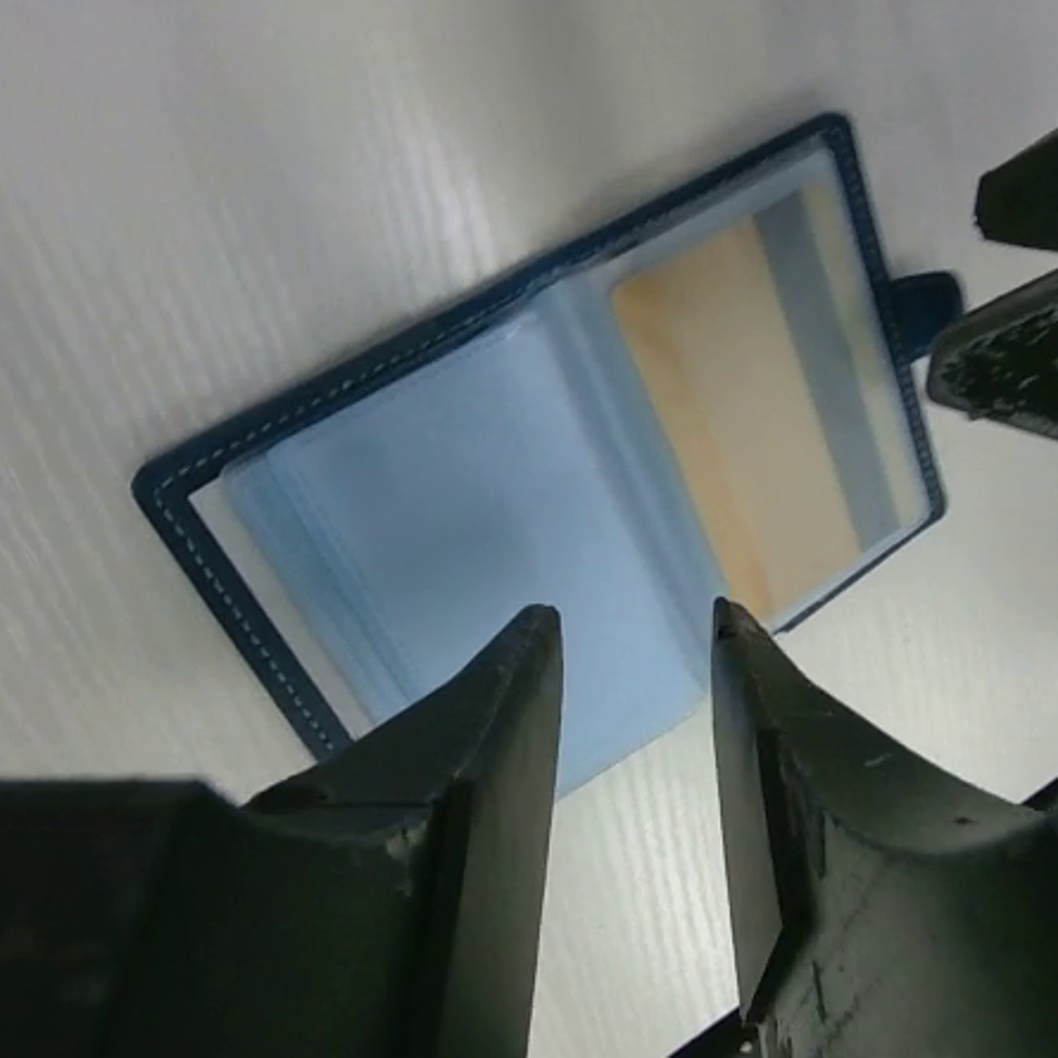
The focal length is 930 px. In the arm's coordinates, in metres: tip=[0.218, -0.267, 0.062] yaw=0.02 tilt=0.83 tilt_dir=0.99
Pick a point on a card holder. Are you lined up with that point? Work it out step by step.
Card holder: at (666, 422)
Spot straight below the gripper: (530, 568)
Gap right in the image ≈ 0.031 m
Gap up in the image ≈ 0.026 m
Image right, in the arm's axes = (cos(yaw), sin(yaw)) = (cos(0.02), sin(0.02)) = (1.000, 0.020)
Image up, in the arm's axes = (-sin(yaw), cos(yaw)) = (-0.020, 1.000)
Move = gap right × image right + gap up × image up = 0.031 × (1.000, 0.020) + 0.026 × (-0.020, 1.000) = (0.030, 0.027) m
New position = tip + move = (0.218, -0.267) + (0.030, 0.027) = (0.248, -0.240) m
Length of the move = √(0.030² + 0.027²) = 0.040 m
Lined up (within 0.02 m)? 0.040 ≥ 0.02, so no
